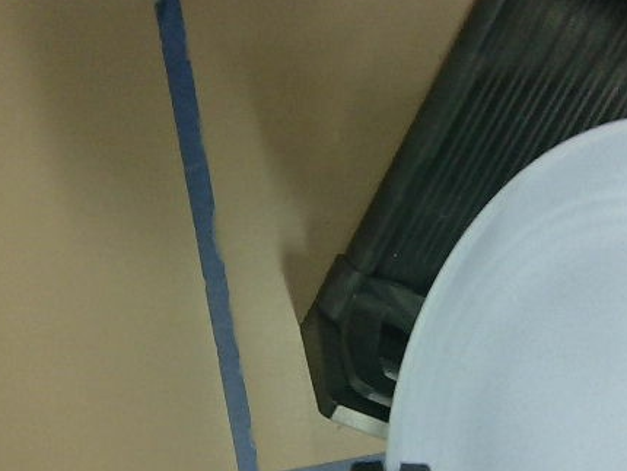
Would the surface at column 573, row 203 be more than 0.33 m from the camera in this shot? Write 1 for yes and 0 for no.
0
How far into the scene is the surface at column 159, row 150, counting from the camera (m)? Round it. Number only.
0.28
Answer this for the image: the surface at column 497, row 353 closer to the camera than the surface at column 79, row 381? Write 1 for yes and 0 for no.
1
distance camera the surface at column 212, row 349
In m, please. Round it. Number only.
0.30
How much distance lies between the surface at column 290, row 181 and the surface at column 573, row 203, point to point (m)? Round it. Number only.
0.13
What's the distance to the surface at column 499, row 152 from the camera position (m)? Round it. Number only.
0.28
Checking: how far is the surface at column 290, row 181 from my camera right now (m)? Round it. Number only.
0.29
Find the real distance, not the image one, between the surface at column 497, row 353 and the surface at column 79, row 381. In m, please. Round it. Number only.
0.20
